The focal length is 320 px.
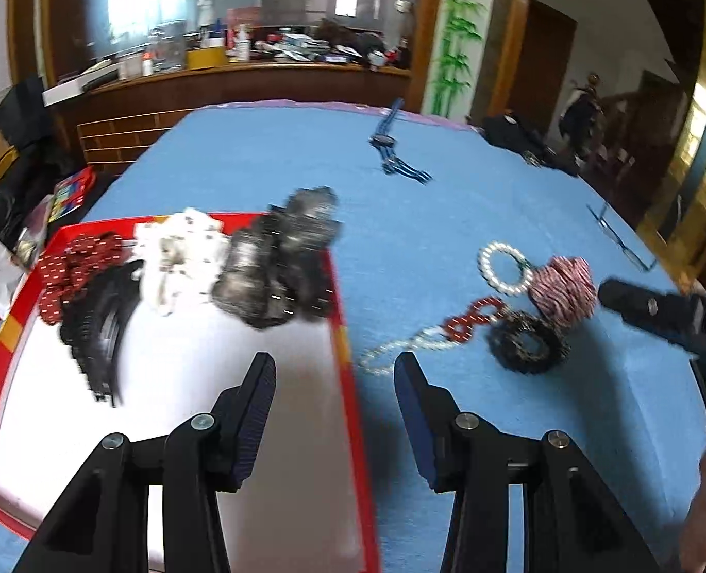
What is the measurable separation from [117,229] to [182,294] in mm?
112

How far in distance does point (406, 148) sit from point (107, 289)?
1.521 ft

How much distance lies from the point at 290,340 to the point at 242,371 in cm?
3.9

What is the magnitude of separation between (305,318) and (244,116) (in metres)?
0.50

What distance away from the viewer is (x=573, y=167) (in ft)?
1.86

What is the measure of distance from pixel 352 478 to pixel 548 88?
5093mm

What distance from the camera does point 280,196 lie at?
33.2cm

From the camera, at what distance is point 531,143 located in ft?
1.87

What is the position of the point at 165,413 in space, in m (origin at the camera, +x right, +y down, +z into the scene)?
(-0.110, 0.077, 0.153)

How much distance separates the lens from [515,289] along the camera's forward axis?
27.1 cm

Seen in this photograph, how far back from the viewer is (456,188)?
0.40m

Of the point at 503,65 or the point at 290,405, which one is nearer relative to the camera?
the point at 290,405

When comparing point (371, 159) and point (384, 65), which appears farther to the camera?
point (384, 65)

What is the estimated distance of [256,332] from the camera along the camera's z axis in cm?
20.5

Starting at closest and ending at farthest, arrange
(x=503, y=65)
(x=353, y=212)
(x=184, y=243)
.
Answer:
(x=184, y=243) < (x=353, y=212) < (x=503, y=65)

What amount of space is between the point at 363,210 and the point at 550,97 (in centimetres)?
488.3

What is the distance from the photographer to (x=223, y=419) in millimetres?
77

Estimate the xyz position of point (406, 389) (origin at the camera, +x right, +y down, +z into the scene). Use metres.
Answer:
(0.018, 0.035, 0.101)

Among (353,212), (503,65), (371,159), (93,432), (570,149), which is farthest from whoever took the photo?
(570,149)

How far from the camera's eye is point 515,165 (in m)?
0.53

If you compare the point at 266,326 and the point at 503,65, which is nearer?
the point at 266,326

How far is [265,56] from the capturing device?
2.157 ft

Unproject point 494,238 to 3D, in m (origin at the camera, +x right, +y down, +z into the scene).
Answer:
(0.162, -0.054, 0.333)
